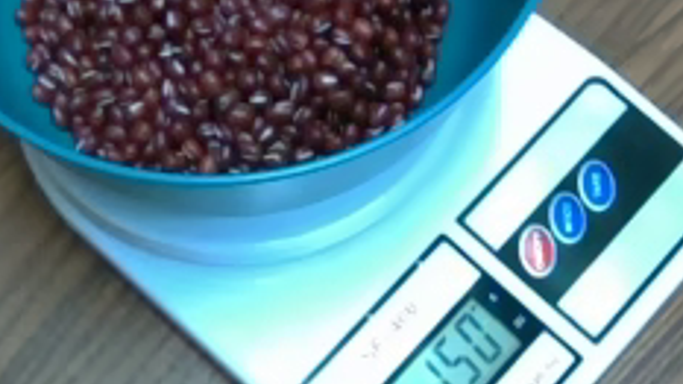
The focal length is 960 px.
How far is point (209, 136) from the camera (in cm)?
26.5
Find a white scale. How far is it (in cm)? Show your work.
Position in the image: (420, 312)
Edge pixels: (221, 364), (537, 21)
Size in pixels = √((537 − 221)² + (364 − 21)²) = 466 px
True size ≈ 14.9 cm
Depth = focal length × true size / size in pixels = 960 × 14.9 / 466 = 30.7 cm
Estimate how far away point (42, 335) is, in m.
0.307
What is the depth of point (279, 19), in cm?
27.3
